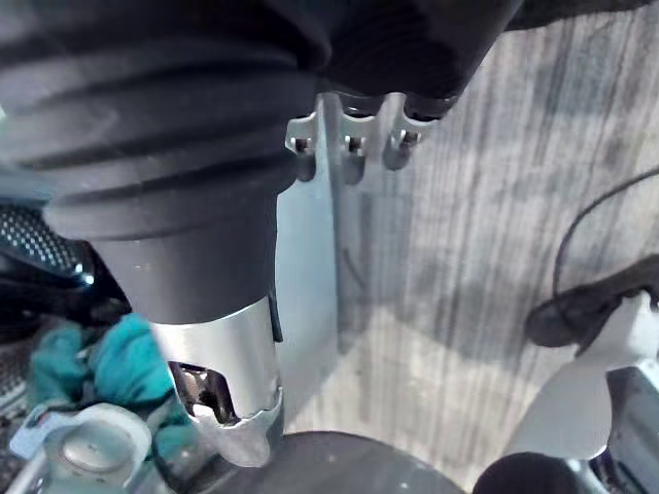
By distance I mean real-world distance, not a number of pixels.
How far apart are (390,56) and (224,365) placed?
8.0 cm

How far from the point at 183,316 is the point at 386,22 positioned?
0.071 meters

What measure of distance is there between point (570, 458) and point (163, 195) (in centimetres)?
25.3

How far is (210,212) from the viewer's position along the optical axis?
55 mm

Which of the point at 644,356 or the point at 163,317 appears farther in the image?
the point at 644,356

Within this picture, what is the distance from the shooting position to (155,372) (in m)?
0.297

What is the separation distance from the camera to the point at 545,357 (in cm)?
44.0

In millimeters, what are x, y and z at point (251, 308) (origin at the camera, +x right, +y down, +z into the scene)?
(-15, 11, 70)

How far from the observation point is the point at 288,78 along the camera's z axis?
0.182 feet

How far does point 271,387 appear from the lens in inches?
3.34

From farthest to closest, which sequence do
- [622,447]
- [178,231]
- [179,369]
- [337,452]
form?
[337,452]
[622,447]
[179,369]
[178,231]

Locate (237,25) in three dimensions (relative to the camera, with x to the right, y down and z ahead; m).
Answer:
(-0.012, -0.033, 0.044)

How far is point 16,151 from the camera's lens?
1.78 inches

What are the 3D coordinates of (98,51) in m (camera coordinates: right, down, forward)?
(-0.027, -0.025, 0.038)

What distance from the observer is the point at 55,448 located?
22.7 cm

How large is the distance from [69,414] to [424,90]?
317 millimetres

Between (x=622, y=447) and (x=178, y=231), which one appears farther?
(x=622, y=447)

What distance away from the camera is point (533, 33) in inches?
13.41

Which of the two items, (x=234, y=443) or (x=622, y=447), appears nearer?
(x=234, y=443)

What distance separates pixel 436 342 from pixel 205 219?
0.530 m

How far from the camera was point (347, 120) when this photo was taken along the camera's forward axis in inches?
5.33

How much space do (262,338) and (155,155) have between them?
4.6cm

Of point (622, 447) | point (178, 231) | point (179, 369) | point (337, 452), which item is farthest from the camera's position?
point (337, 452)
